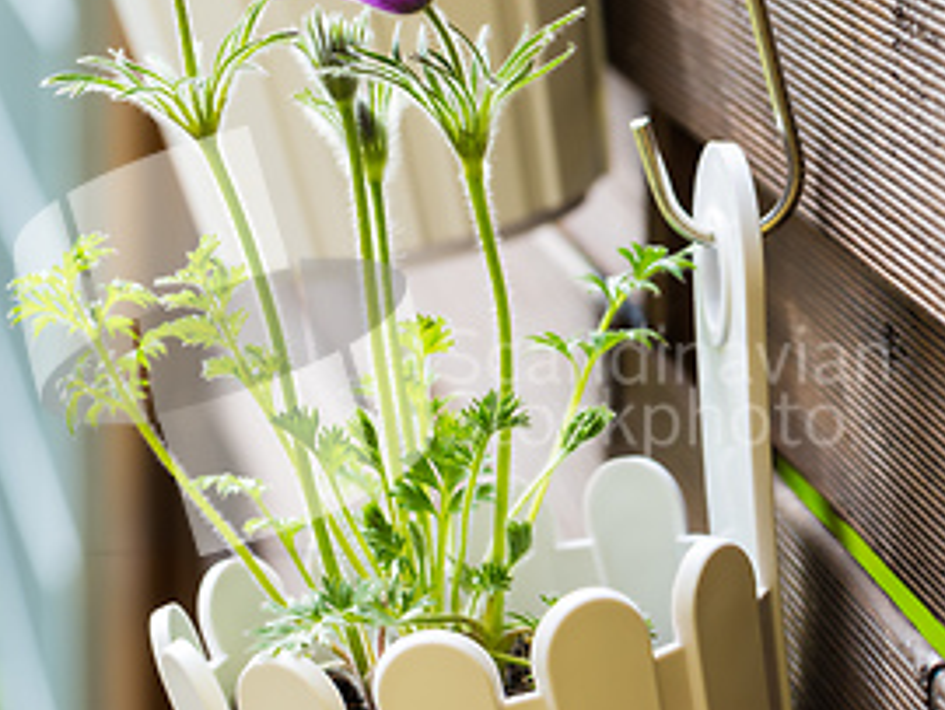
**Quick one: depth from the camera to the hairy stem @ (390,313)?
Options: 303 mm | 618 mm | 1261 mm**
618 mm

